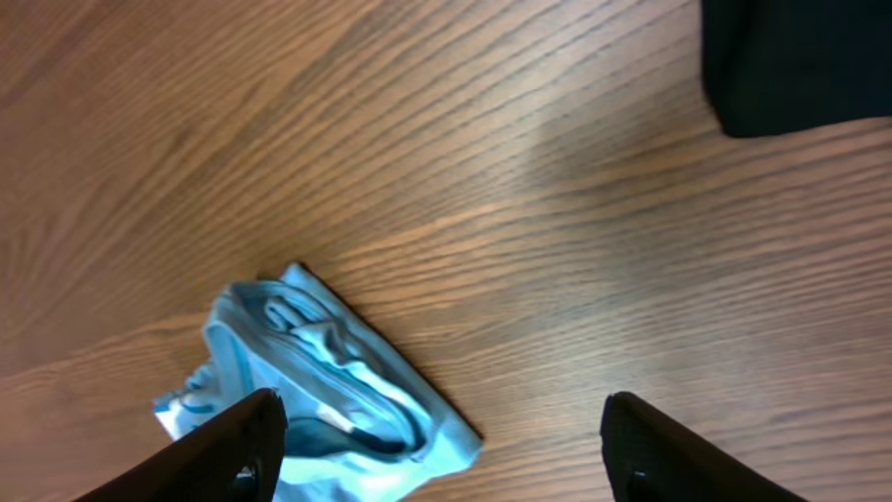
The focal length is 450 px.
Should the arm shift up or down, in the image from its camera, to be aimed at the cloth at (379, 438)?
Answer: Down.
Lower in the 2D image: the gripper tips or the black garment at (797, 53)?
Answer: The gripper tips.
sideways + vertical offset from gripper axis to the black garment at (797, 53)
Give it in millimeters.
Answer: Right by 139 millimetres, up by 68 millimetres.
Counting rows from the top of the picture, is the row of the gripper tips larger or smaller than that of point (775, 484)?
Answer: Smaller.
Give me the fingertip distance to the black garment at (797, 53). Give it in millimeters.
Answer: 197 millimetres.
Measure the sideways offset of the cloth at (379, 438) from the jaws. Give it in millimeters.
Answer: Left by 42 millimetres.
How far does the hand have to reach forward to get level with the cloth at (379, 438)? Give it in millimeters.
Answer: 146 millimetres.
